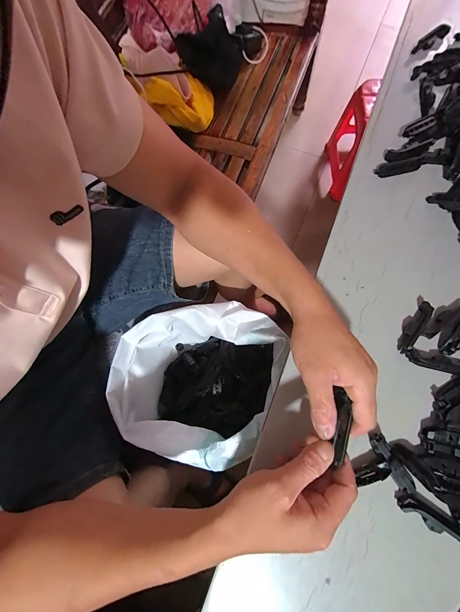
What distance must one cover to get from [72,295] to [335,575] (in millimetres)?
437

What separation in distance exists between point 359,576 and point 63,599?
29.5 cm

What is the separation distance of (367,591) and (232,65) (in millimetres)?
1174

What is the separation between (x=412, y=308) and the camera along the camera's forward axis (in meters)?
0.336

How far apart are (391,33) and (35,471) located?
1876 mm

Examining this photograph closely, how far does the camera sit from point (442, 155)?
0.388 meters

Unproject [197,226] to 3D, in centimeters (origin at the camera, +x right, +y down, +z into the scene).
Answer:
(-4.0, -9.8, 33.9)

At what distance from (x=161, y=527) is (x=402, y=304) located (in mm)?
385

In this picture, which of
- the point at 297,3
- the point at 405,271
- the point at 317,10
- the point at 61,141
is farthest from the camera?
the point at 297,3

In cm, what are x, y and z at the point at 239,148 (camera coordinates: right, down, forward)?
(3.0, -42.4, 74.5)

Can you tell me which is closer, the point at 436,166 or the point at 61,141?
the point at 61,141

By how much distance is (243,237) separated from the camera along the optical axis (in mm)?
307

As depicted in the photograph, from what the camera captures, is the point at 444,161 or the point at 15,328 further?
the point at 444,161

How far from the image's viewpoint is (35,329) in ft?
0.908

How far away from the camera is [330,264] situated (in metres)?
0.361

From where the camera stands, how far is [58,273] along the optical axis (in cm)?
28.2

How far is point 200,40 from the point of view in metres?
0.785

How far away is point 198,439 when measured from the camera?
1.352 ft

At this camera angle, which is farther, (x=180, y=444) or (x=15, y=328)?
(x=180, y=444)

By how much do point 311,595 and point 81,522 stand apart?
0.841 ft

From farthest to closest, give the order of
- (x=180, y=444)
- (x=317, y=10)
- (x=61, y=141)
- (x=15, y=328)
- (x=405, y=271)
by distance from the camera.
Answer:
(x=317, y=10), (x=180, y=444), (x=405, y=271), (x=15, y=328), (x=61, y=141)

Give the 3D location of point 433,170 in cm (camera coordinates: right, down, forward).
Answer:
(30.6, -20.0, 39.3)

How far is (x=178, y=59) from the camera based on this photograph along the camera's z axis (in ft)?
2.417
